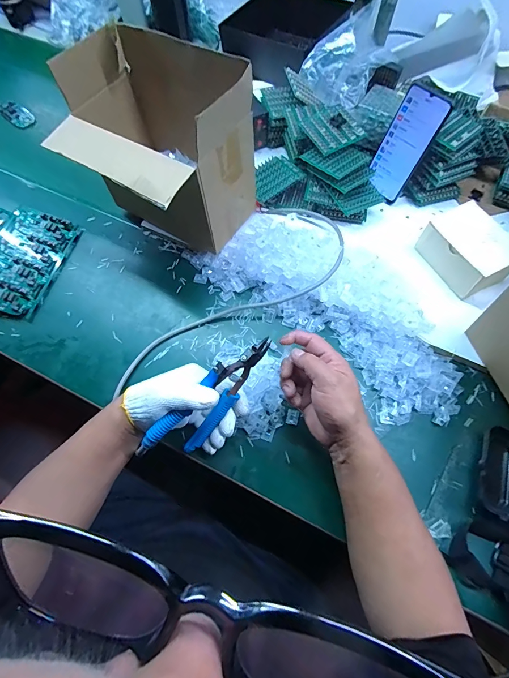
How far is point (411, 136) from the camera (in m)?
0.574
